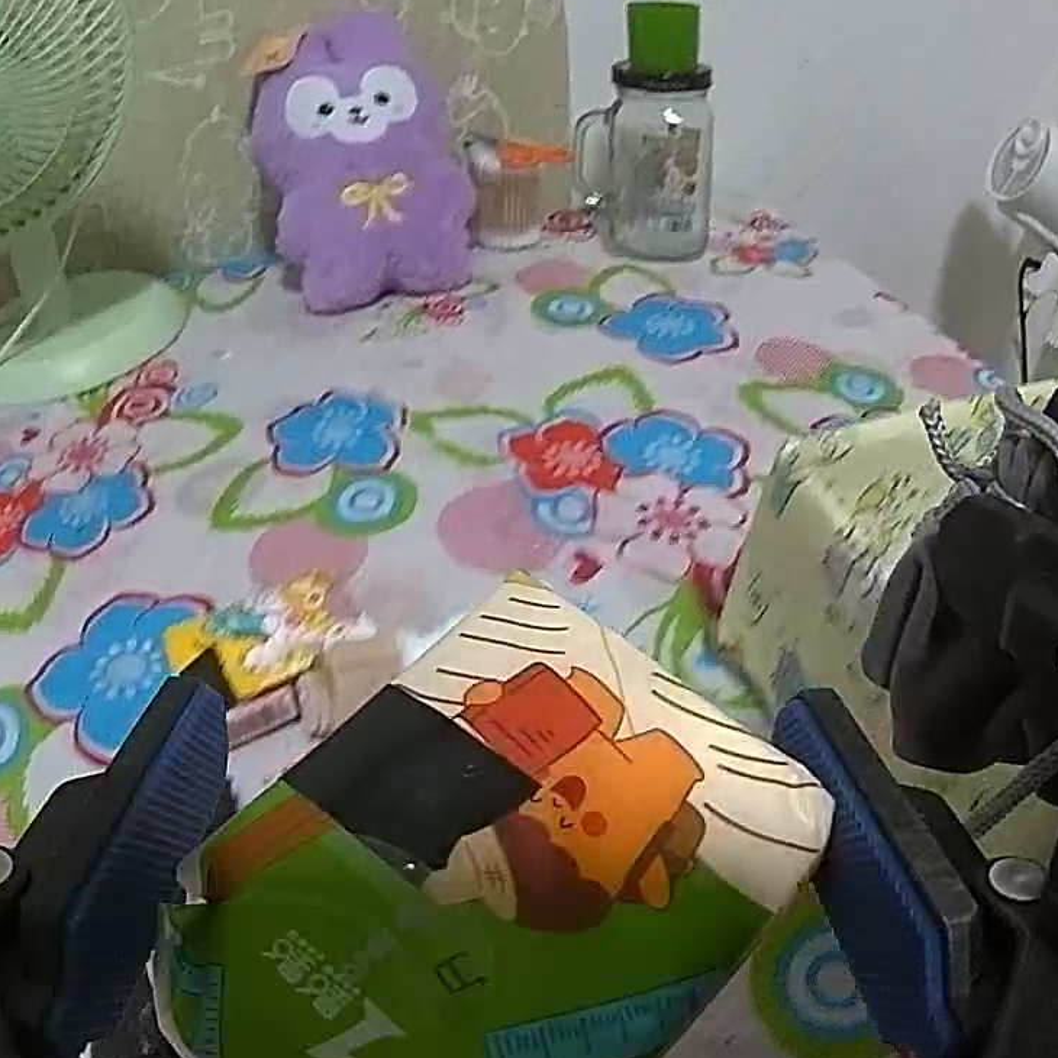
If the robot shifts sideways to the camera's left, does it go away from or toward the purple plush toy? toward
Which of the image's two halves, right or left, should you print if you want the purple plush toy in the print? left
